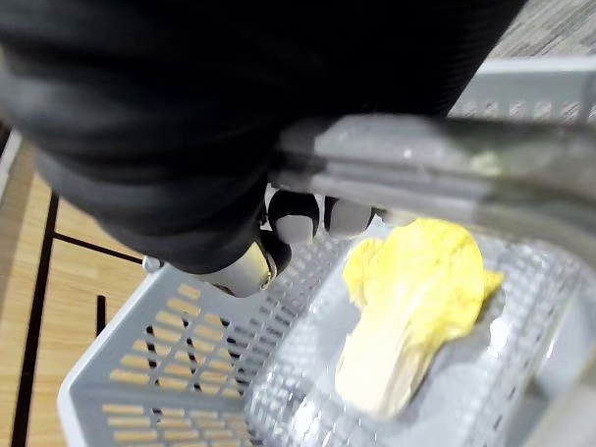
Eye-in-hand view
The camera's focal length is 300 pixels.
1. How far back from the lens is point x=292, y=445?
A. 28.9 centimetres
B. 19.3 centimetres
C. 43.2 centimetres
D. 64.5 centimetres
A
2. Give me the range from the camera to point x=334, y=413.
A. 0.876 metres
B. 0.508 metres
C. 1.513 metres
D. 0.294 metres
D
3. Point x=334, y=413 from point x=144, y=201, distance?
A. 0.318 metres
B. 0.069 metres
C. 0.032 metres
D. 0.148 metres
A
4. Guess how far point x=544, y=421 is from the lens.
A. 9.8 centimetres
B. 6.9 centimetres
A
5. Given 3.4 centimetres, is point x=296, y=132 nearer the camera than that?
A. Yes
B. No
B
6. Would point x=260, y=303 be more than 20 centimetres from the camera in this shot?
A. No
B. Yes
B
